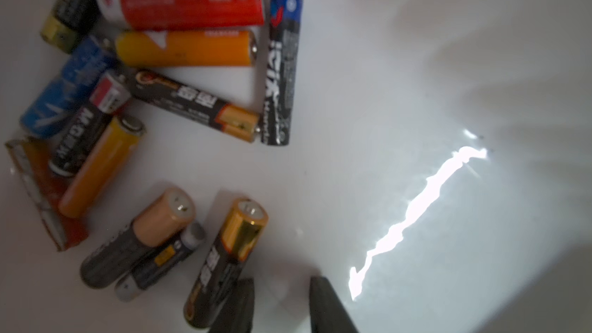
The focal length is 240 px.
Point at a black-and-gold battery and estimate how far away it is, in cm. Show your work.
Location: (224, 262)
Edges: (190, 326), (256, 201)
Apparent size = sqrt((256 - 190)^2 + (326 - 201)^2) = 141 px
Physical size ≈ 5.1 cm
Distance from the camera = focal length * physical size / apparent size = 240 * 5.1 / 141 = 8.7 cm
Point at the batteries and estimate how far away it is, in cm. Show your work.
Location: (191, 48)
Edges: (115, 49), (256, 48)
Apparent size = sqrt((256 - 115)^2 + (49 - 48)^2) = 141 px
Physical size ≈ 4.8 cm
Distance from the camera = focal length * physical size / apparent size = 240 * 4.8 / 141 = 8.2 cm
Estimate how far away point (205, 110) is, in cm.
8.0
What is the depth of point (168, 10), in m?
0.072
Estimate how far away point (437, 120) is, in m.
0.080
